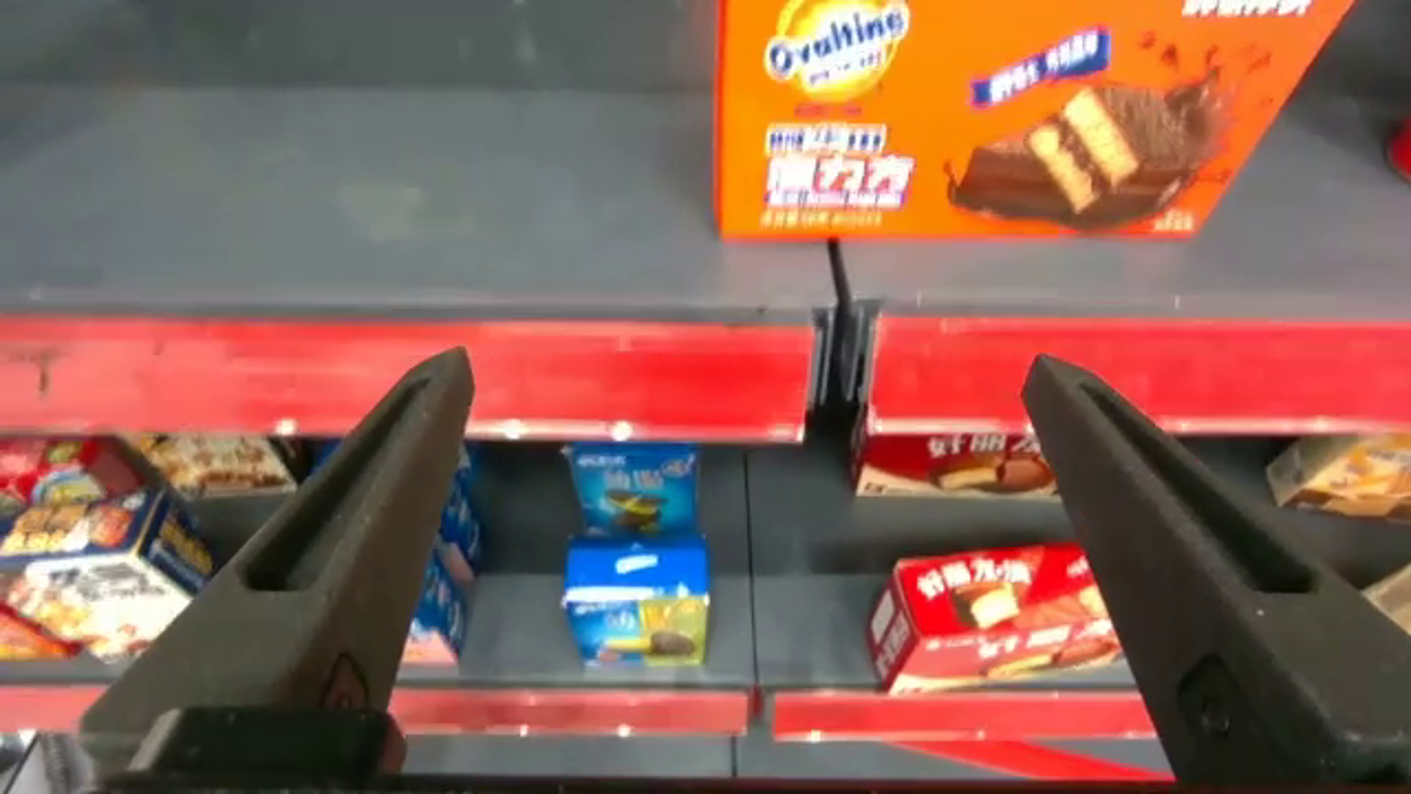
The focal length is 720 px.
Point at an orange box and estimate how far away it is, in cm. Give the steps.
Pixel: (1021, 117)
Opposite edges: (717, 119), (1273, 119)
Apparent size = 1273 - 717 = 556 px
True size: about 17.5 cm
Depth = focal length * true size / apparent size = 720 * 17.5 / 556 = 22.7 cm
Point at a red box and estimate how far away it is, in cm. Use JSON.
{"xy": [986, 616], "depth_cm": 49.1}
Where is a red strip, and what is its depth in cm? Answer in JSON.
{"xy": [576, 378], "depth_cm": 24.6}
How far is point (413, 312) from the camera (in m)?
0.245
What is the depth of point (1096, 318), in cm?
24.3
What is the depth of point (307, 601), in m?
0.074
